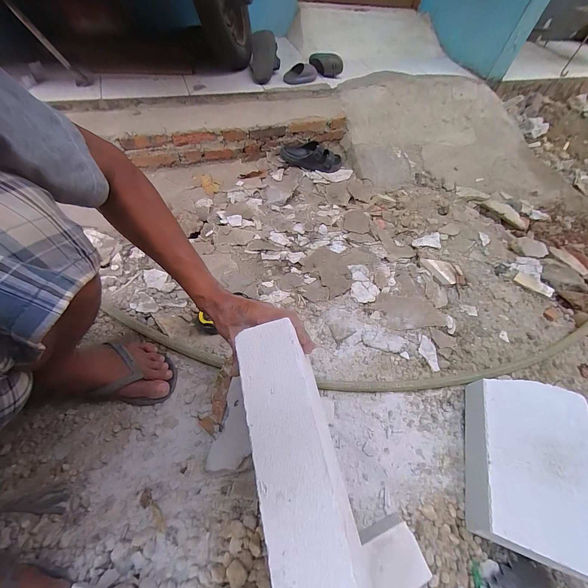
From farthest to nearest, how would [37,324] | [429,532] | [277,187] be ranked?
[277,187]
[429,532]
[37,324]

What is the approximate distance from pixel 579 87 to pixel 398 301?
6.467 ft

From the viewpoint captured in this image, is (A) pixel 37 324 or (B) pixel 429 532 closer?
(A) pixel 37 324

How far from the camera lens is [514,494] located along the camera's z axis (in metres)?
0.440

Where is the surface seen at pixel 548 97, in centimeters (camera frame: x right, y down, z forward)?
(142.5, -110.3, 152.6)

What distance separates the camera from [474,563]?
1.472ft

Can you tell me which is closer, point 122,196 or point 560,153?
point 122,196

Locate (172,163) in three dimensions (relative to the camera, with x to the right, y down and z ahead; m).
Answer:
(-0.439, -0.472, 0.986)

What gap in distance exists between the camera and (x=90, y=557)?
1.367 feet

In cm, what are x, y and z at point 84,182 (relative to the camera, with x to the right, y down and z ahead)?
(-21.1, -11.3, 27.4)

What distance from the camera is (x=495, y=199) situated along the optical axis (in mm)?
1107

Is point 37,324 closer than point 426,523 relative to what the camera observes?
Yes

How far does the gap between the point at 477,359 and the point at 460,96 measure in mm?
1348

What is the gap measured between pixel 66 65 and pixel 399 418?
1415 mm

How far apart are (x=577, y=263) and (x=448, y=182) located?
52.9 centimetres

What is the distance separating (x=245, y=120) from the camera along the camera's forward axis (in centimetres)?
98.2

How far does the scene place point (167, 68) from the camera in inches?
41.27

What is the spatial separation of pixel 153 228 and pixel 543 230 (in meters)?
1.293

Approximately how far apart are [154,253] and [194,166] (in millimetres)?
757

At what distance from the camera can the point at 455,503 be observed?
1.603 ft

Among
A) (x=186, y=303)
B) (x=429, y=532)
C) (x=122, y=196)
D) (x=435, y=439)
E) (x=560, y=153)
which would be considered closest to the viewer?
(x=122, y=196)

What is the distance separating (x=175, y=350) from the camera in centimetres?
59.5

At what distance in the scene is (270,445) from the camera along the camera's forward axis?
0.938 ft
